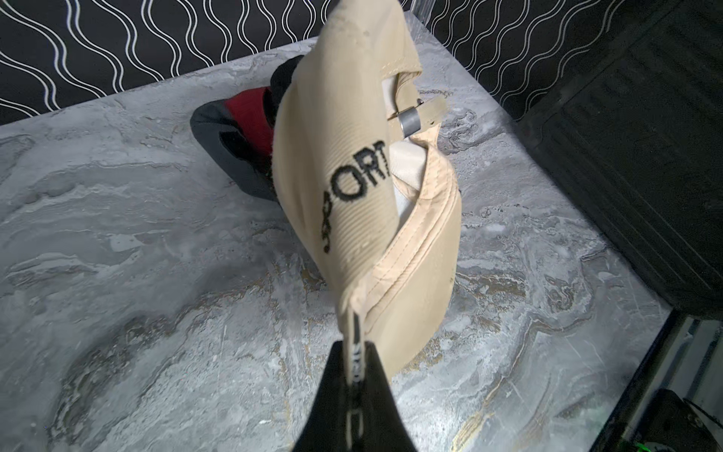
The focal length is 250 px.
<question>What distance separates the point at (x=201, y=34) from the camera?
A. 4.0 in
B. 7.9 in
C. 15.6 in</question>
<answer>C</answer>
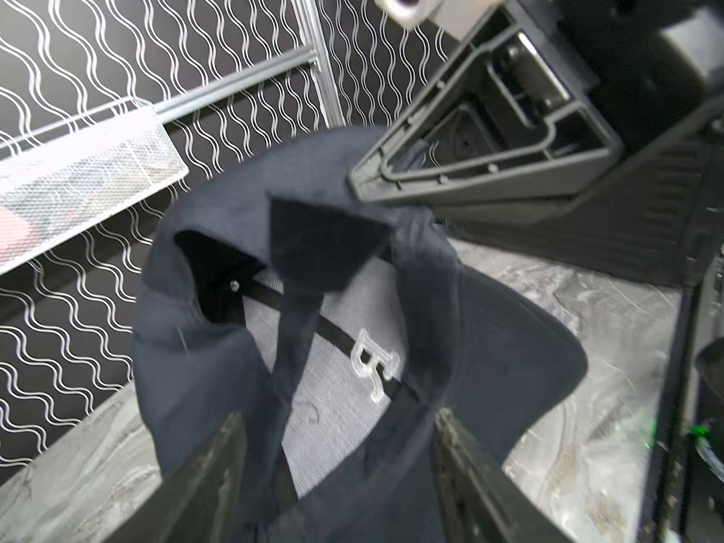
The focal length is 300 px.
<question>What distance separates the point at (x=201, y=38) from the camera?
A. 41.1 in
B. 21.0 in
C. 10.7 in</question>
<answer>B</answer>
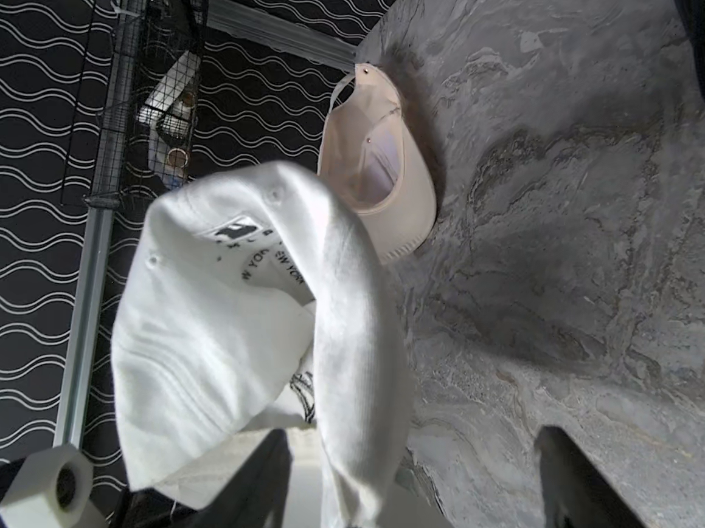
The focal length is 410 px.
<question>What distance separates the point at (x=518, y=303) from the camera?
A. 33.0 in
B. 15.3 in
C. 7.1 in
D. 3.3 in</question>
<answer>B</answer>
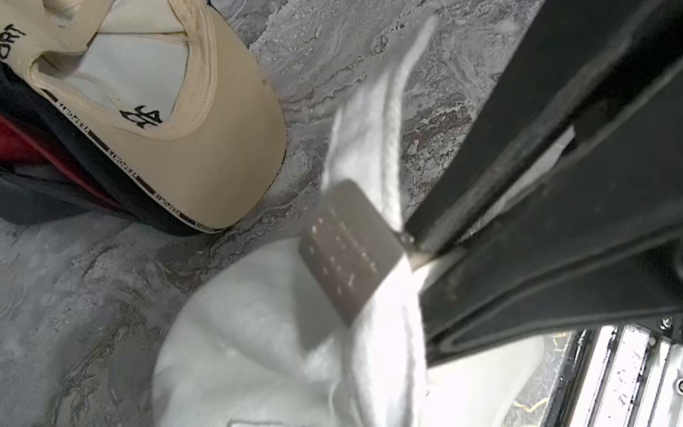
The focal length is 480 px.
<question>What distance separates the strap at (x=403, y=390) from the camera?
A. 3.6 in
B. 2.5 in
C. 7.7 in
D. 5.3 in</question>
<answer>A</answer>
